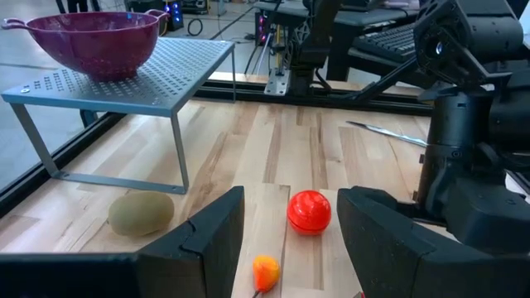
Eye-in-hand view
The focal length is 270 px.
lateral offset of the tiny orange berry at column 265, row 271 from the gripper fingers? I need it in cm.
1.2 cm to the left.
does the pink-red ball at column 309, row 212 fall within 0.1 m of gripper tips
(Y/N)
N
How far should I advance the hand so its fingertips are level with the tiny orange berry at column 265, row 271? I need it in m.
Around 0.113 m forward.
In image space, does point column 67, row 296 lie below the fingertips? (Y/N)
Y.
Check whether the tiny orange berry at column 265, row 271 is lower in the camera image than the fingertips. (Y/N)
Y.
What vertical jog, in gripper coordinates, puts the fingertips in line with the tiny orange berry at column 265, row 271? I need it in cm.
You'd move 14.7 cm down.
